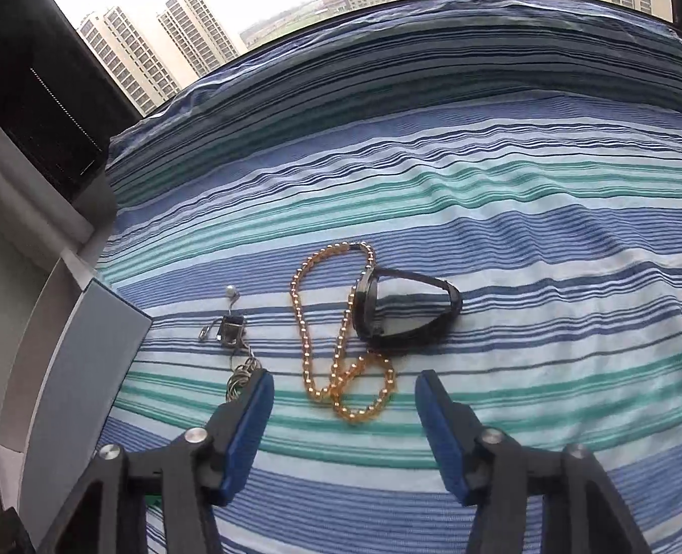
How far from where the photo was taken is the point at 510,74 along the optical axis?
30.2 cm

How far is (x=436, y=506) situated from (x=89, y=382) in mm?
372

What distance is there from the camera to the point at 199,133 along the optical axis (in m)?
0.453

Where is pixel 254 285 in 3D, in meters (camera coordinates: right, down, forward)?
(-0.083, 0.008, 0.293)

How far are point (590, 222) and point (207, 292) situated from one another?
37.5 centimetres

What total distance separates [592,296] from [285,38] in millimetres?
574

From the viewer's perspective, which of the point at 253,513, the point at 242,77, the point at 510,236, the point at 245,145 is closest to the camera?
the point at 253,513

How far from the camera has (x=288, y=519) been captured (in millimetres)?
164

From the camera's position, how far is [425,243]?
0.806 ft

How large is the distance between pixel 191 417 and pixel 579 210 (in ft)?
1.267

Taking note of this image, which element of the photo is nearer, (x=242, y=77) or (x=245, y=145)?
(x=242, y=77)

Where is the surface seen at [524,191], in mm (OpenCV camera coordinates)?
(162, -78, 233)

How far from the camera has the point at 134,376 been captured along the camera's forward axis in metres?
0.296

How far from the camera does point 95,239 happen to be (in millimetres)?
648

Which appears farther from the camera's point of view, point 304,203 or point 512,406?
point 304,203

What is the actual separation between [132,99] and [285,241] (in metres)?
0.657

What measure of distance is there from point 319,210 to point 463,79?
268 millimetres

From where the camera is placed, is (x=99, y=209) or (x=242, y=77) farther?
(x=99, y=209)

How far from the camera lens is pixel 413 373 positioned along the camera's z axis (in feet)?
0.634

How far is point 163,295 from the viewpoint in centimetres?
35.1

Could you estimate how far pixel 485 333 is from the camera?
0.618 ft

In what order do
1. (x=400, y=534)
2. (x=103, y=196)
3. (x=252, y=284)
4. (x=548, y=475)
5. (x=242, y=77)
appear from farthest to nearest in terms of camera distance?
(x=103, y=196), (x=242, y=77), (x=252, y=284), (x=400, y=534), (x=548, y=475)

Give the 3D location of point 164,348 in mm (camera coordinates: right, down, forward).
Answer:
(-195, 77, 298)
